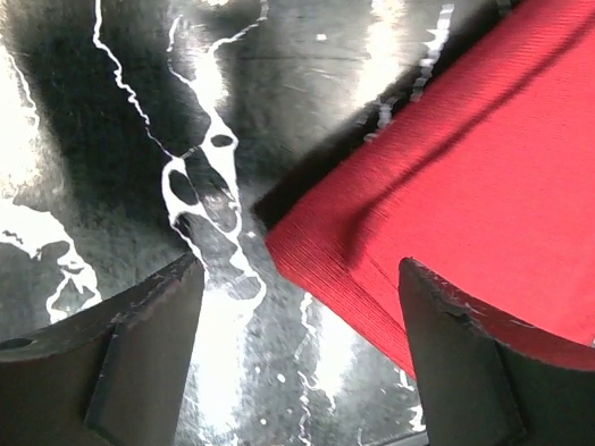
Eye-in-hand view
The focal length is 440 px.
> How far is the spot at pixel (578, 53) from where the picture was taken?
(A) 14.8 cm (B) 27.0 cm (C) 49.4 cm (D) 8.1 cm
A
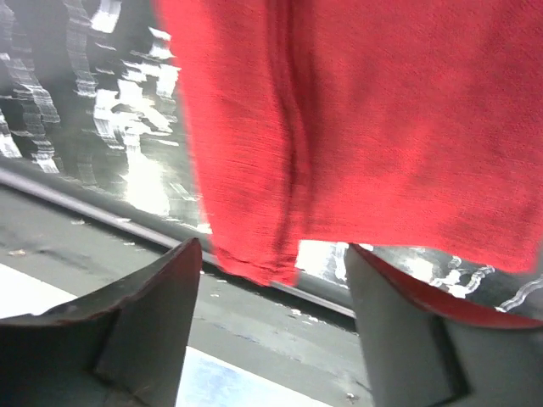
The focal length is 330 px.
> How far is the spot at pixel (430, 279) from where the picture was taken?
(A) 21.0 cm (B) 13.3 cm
A
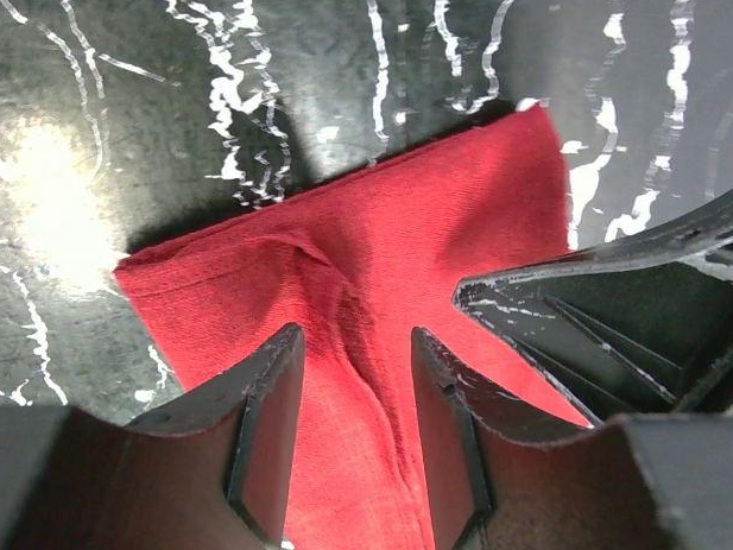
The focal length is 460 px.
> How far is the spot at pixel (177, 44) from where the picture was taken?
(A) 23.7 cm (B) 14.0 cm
B
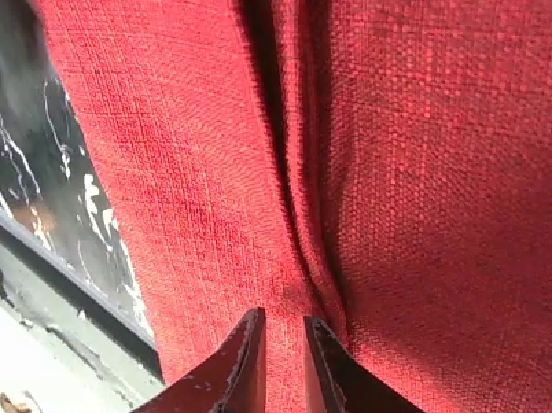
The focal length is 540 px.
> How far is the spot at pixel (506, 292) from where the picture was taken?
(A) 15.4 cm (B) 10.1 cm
B
